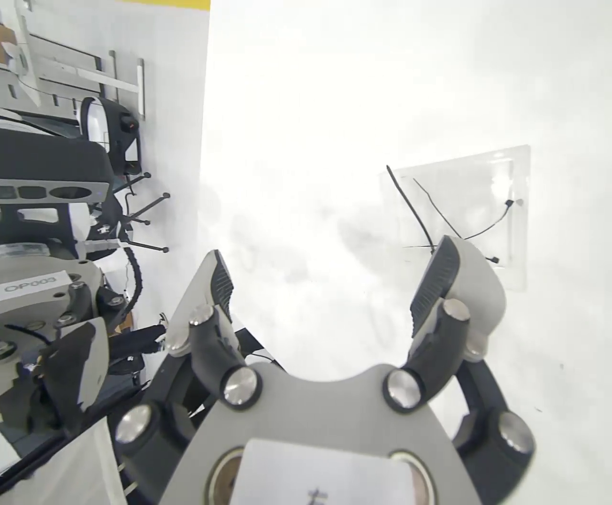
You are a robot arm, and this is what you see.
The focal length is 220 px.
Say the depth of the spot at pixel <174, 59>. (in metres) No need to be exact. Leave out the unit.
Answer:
1.63
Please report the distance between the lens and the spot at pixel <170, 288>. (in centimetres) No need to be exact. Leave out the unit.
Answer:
243
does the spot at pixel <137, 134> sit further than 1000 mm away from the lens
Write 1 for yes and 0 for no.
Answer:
1
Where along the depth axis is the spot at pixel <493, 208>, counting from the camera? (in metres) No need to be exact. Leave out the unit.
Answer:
0.17
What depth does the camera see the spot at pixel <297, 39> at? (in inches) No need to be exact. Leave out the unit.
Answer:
10
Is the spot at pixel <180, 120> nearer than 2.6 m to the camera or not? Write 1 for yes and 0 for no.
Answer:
1
